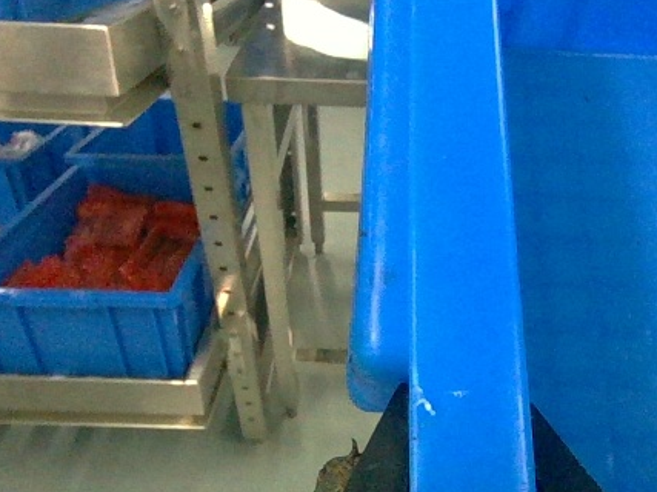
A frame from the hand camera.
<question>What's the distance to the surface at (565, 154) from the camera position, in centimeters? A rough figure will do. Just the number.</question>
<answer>27</answer>
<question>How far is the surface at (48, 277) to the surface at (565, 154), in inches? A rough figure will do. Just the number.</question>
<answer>38</answer>
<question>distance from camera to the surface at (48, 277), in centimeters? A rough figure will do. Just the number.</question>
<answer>106</answer>
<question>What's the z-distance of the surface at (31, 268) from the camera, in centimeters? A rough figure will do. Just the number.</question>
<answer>108</answer>
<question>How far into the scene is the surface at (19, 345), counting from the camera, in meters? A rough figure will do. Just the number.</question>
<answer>0.97</answer>
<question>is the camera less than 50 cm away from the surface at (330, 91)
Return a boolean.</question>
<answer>false</answer>
